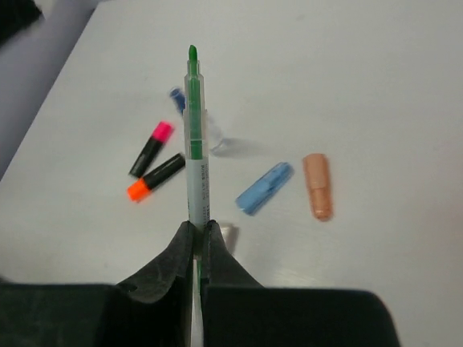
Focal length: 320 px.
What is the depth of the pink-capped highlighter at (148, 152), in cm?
52.0
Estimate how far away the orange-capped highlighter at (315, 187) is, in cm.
37.6
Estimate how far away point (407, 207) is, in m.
0.336
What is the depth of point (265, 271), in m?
0.372
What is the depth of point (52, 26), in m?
0.788
